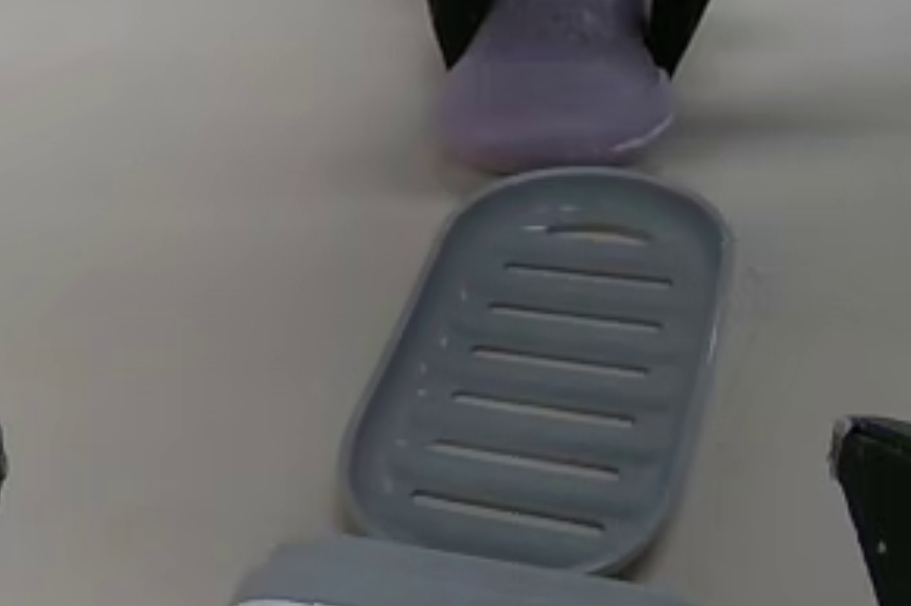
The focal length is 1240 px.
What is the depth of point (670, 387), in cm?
19.6
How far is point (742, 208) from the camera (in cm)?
22.9
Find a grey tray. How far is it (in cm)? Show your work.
Pixel: (526, 422)
Edge pixels: (397, 333), (705, 395)
Size in pixels = √((705 - 397)² + (395 - 333)²) = 314 px
Actual size ≈ 5.3 cm
Distance = focal length · actual size / size in pixels = 1240 · 5.3 / 314 = 20.9 cm
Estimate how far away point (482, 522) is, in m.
0.184
